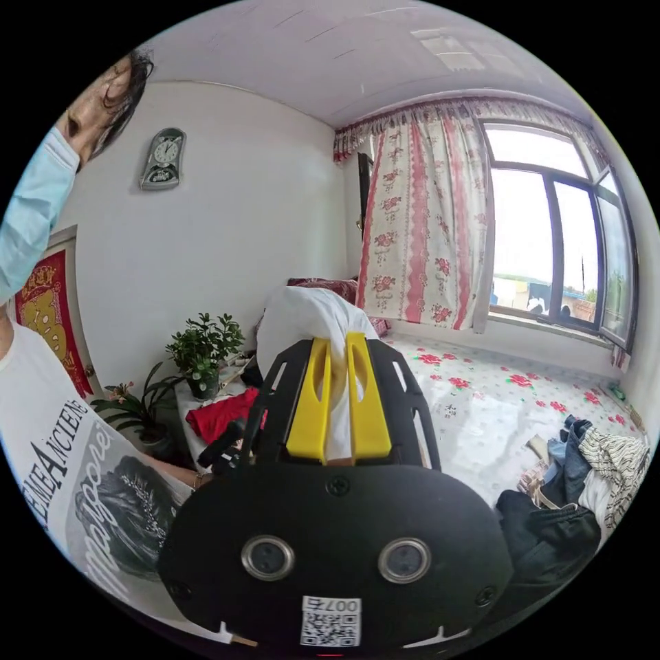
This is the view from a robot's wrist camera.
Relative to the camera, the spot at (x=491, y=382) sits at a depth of 121 cm.
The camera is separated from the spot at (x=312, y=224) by 212 cm.
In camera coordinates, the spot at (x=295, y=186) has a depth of 181 cm.
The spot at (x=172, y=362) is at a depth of 121 cm.
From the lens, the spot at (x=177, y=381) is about 124 cm away.
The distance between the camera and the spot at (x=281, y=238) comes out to 186 cm.
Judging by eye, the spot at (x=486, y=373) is 135 cm from the camera.
